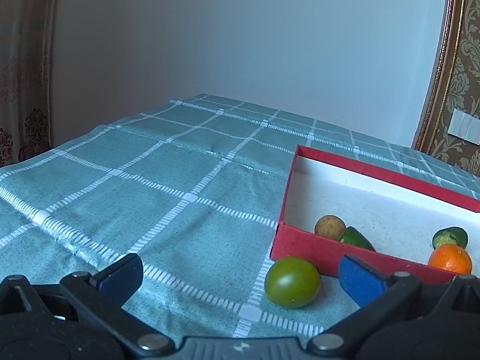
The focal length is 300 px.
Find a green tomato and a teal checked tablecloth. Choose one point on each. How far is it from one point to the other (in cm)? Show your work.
Green tomato: pixel (291, 281), depth ≈ 16.9 cm
Teal checked tablecloth: pixel (153, 187), depth ≈ 28.3 cm
Difference across the image ≈ 12.8 cm
Depth difference = 28.3 − 16.9 = 11.4 cm
Straight-line distance = √(difference across the image² + depth difference²) = √(12.8² + 11.4²) = 17.1 cm
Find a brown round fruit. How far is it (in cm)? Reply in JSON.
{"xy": [329, 227], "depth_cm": 23.0}
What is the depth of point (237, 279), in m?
0.198
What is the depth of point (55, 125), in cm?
89.9
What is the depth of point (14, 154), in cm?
73.3
